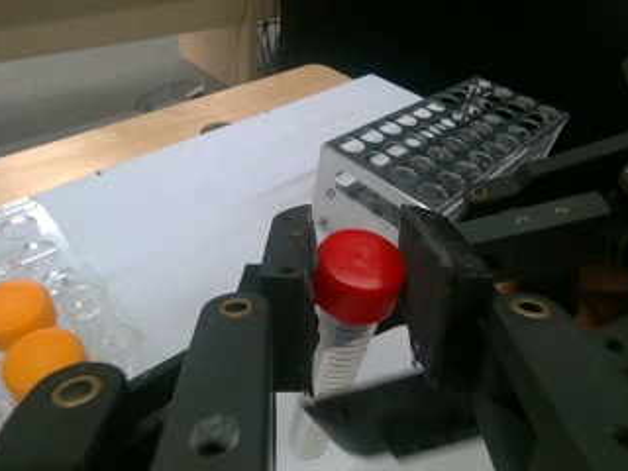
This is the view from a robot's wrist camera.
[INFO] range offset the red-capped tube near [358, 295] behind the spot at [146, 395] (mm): 24
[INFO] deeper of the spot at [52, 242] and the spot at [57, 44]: spot at [57, 44]
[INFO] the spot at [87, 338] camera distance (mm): 182
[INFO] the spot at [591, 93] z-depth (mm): 887
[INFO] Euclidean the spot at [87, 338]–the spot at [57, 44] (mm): 1483
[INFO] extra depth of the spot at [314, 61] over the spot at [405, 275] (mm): 1383
